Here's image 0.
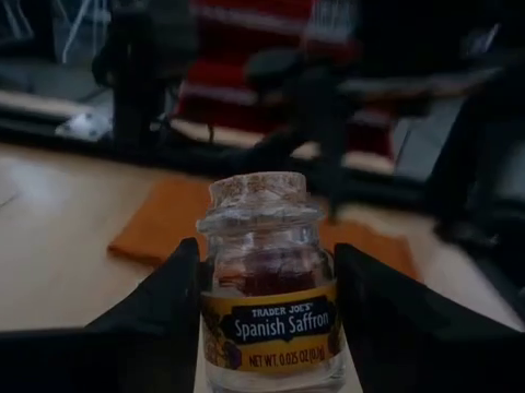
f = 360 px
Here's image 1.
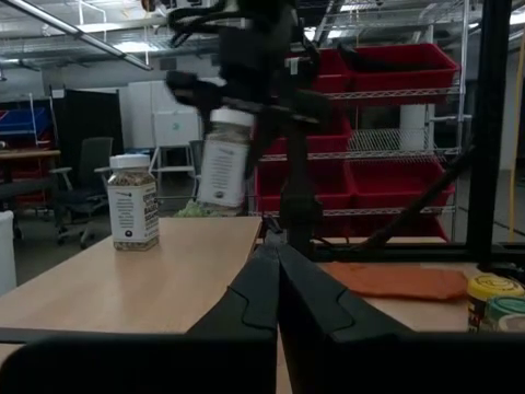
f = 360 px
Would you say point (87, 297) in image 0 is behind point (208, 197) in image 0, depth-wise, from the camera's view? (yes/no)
no
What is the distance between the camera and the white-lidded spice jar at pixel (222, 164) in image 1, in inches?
about 14.2 inches
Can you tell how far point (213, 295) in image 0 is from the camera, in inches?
about 3.7 inches
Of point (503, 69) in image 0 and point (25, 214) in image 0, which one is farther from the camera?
point (25, 214) in image 0
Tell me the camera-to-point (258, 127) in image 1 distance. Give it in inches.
about 14.6 inches
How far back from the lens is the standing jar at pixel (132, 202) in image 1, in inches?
about 15.3 inches
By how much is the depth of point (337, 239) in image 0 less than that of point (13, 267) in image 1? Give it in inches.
83.7 inches
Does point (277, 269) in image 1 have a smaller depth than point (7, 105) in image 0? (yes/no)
yes
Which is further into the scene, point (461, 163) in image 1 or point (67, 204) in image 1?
point (67, 204) in image 1
